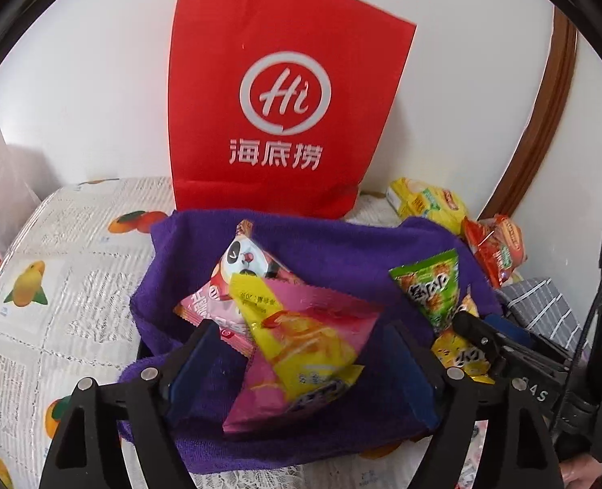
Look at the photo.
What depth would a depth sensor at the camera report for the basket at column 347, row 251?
26.9 centimeters.
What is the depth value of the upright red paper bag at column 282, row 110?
20.9 centimeters.
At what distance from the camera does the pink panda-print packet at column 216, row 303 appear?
15.4 centimeters.
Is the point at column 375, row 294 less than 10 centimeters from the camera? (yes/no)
No.
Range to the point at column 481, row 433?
13.1 centimeters.
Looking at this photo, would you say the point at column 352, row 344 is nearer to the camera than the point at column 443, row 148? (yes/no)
Yes.
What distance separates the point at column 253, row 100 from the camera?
19.7 centimeters.
